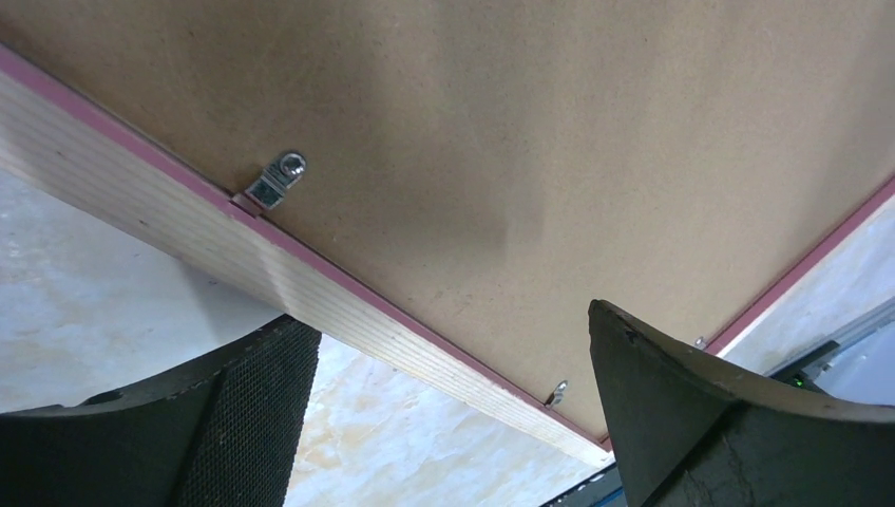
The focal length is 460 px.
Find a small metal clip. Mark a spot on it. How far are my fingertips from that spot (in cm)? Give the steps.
Where the fingertips would meet: pixel (455, 313), depth: about 14.9 cm
Small metal clip: pixel (262, 195), depth: about 11.2 cm
Ahead = object depth - fingertip depth = 11.2 - 14.9 = -3.7 cm
Right of the fingertips: about -4.7 cm
Down from the fingertips: about -3.3 cm
Straight-line distance = sqrt(ahead^2 + right^2 + down^2) = sqrt((-3.7)^2 + (-4.7)^2 + (-3.3)^2) = 6.8 cm
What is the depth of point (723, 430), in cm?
7.3
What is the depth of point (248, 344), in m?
0.104
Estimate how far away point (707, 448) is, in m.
0.078
